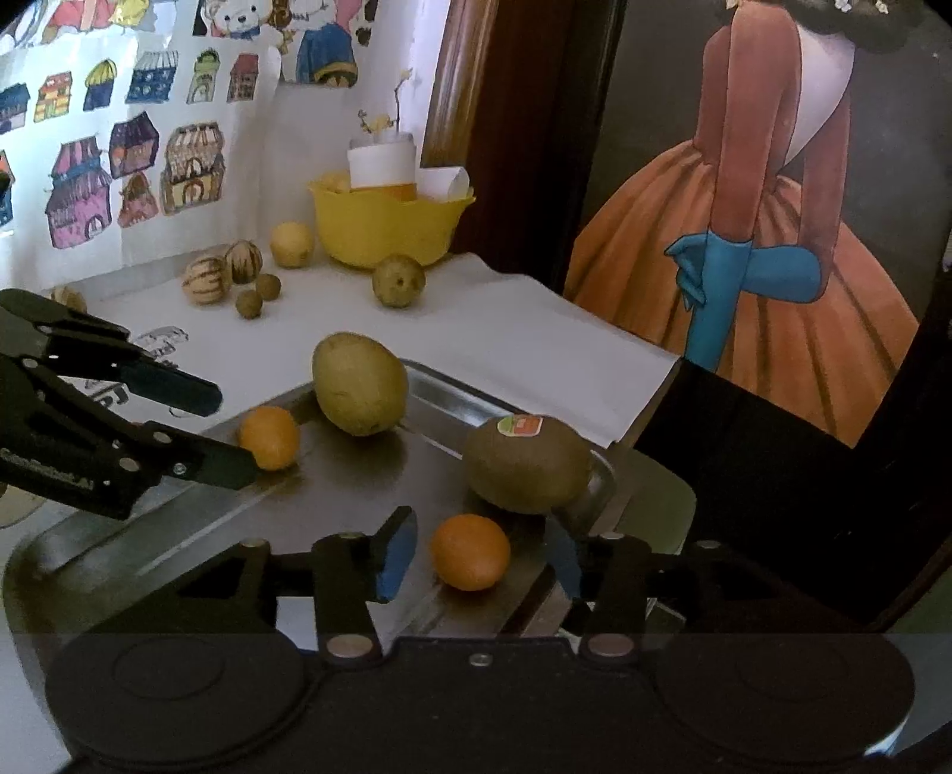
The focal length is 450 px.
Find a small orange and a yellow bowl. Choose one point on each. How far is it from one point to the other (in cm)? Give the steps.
Small orange: pixel (470, 552), depth ≈ 17.2 cm
Yellow bowl: pixel (362, 227), depth ≈ 44.2 cm
Difference across the image ≈ 28.4 cm
Depth difference = 44.2 - 17.2 = 27.0 cm
Total distance = √(difference across the image² + depth difference²) = √(28.4² + 27.0²) = 39.2 cm
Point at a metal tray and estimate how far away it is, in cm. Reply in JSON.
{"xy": [173, 533], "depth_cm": 17.2}
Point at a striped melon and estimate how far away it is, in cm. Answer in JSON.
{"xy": [206, 283], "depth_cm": 35.2}
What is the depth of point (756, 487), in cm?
69.0
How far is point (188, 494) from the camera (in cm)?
19.4
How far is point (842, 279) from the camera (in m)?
0.478
